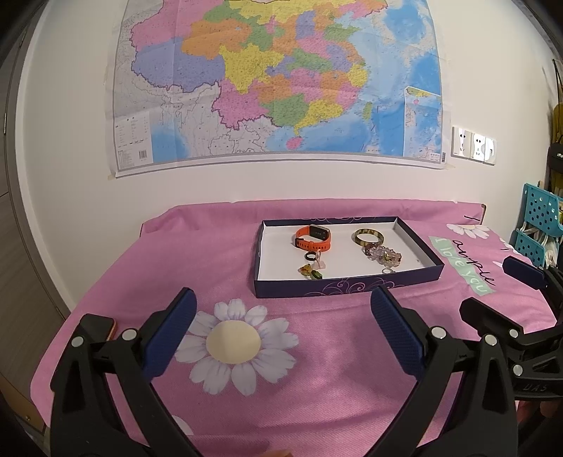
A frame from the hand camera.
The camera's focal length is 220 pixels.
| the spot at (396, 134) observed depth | 18 inches |
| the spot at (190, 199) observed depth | 20 inches |
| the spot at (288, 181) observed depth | 20 inches |
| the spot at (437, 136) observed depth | 18 inches |
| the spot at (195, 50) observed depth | 14 inches |
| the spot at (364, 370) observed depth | 7 inches |
